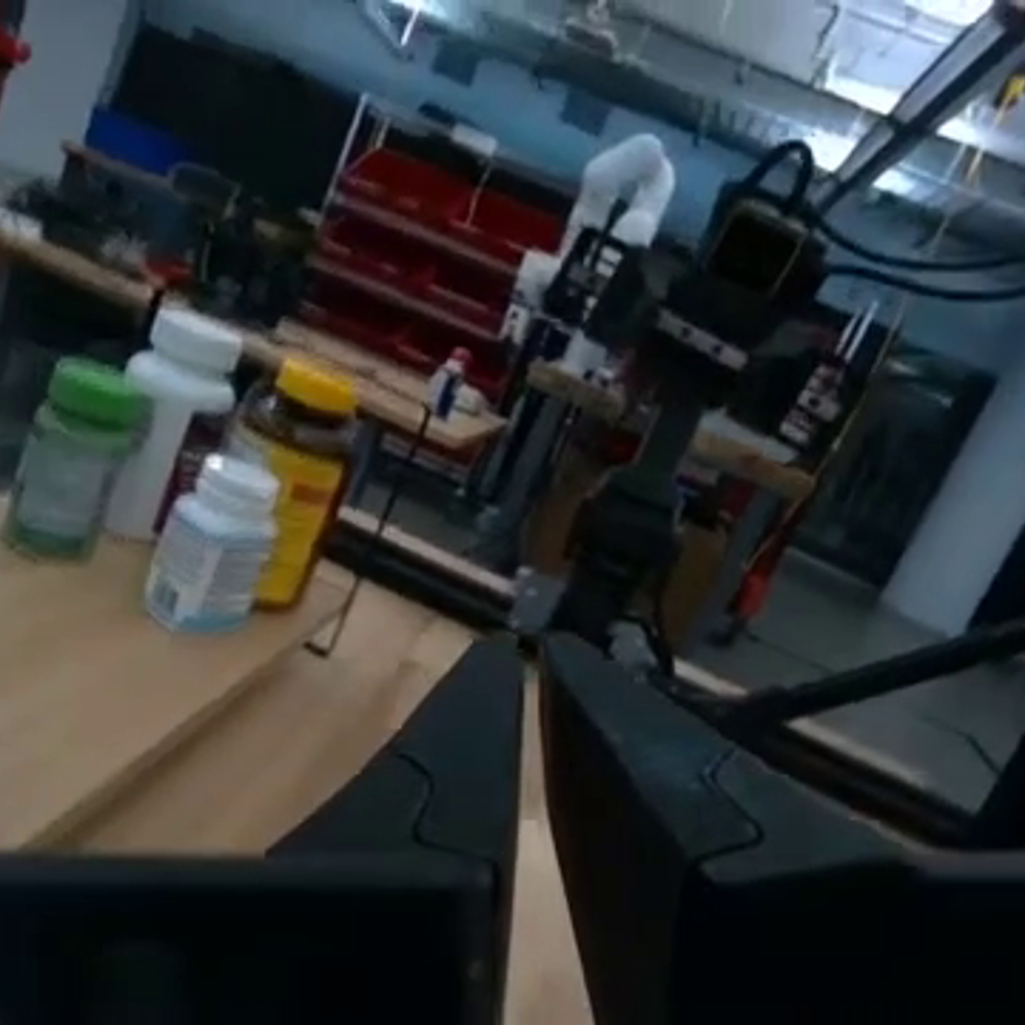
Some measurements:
Query: The small white bottle near (214, 545): how wide?
(A) 21.7 centimetres (B) 5.5 centimetres (C) 2.7 centimetres (D) 10.9 centimetres
Result: B
Query: Length of the small white bottle near (214, 545) (longest side)?
(A) 8.8 centimetres (B) 5.9 centimetres (C) 13.1 centimetres
Result: A
Query: Estimate the true distance between the small white bottle near (214, 545) and the white cap near (192, 337).
(A) 28.9 centimetres (B) 14.2 centimetres
Result: B
